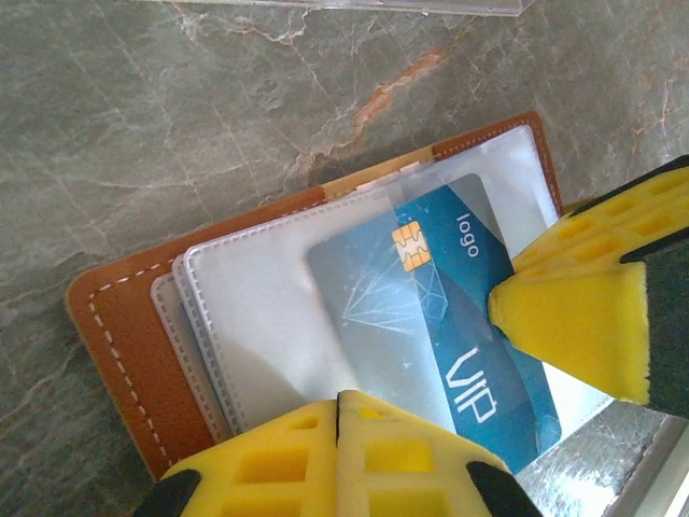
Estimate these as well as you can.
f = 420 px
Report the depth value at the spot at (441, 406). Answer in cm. approx. 11.0cm
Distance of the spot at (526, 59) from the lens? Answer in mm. approx. 180mm
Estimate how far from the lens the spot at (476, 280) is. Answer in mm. approx. 116mm
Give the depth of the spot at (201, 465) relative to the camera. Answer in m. approx. 0.063m
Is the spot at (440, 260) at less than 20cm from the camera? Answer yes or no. yes
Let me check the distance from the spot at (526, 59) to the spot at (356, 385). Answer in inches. approx. 6.3in
